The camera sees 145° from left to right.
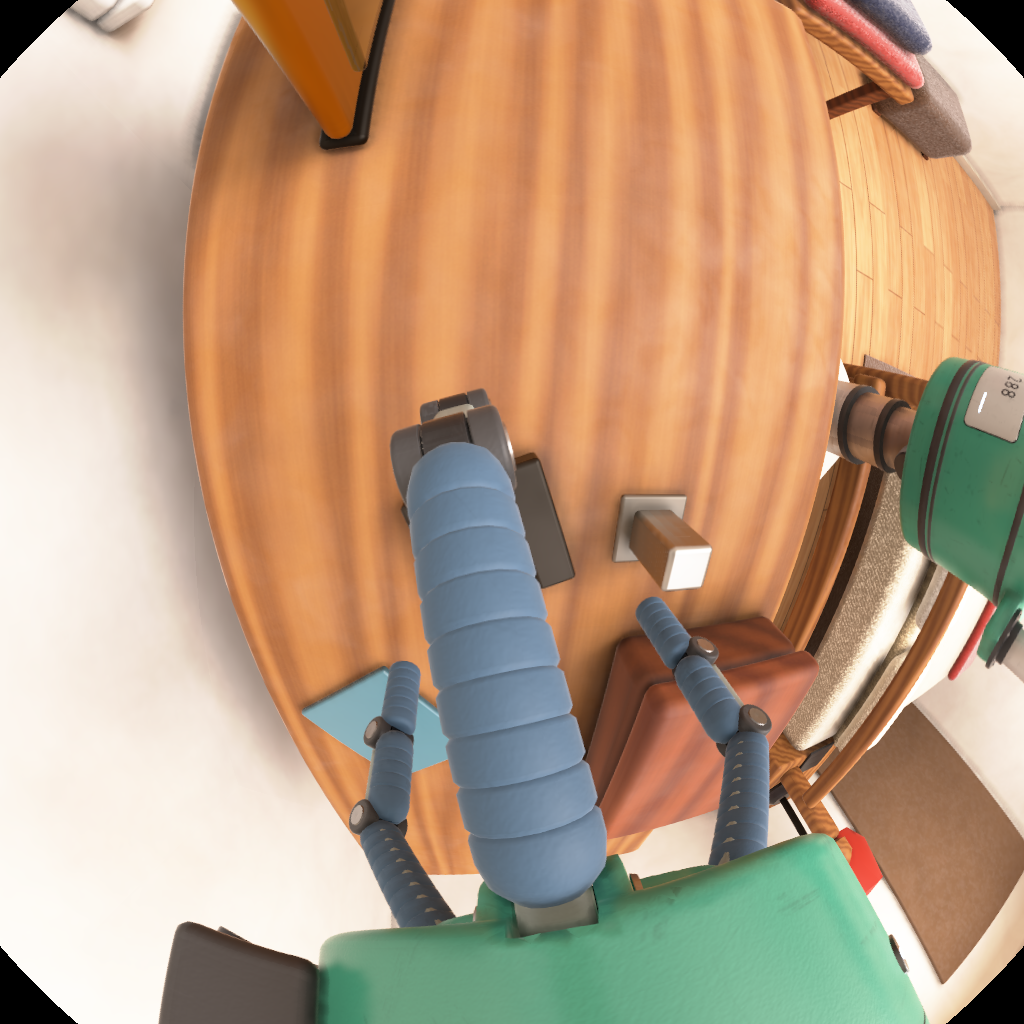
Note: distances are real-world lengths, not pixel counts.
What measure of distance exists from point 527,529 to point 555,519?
1.8 centimetres

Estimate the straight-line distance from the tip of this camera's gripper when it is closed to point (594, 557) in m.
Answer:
0.12

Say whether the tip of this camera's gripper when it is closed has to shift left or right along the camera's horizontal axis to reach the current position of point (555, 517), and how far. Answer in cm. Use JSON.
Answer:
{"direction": "right", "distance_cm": 2.7}

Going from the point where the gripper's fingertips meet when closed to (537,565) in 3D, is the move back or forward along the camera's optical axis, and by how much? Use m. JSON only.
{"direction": "forward", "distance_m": 0.075}

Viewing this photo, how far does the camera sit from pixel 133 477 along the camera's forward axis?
13.59 inches

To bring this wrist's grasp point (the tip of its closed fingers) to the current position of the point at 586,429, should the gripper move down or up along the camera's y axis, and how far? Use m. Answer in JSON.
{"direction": "up", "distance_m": 0.081}

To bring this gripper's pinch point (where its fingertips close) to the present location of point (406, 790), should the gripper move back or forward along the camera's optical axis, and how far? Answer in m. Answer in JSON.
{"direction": "back", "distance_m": 0.051}

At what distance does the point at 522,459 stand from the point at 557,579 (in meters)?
0.08

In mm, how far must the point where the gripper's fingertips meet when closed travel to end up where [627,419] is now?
130

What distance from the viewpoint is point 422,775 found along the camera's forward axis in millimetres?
357

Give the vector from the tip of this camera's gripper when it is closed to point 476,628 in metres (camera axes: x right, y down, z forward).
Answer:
(-0.003, -0.018, -0.131)

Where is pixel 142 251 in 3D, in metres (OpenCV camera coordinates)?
(-0.465, -0.328, 0.278)

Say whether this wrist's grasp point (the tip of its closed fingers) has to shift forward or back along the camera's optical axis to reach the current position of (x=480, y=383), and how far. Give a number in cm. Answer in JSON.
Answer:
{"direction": "forward", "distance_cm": 4.6}

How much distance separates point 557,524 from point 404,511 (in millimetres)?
90

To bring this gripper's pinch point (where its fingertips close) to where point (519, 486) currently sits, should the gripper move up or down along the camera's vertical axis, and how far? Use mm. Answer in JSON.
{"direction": "up", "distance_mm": 45}

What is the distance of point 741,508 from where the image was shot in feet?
0.90

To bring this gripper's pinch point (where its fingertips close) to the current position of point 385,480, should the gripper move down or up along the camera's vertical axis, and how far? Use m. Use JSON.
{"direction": "up", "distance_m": 0.050}

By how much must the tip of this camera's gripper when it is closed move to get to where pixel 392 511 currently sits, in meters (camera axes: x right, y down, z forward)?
(-0.073, -0.031, 0.070)

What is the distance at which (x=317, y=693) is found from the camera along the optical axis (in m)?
0.30

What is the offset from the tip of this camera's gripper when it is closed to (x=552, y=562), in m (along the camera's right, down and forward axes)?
(0.026, 0.000, 0.076)
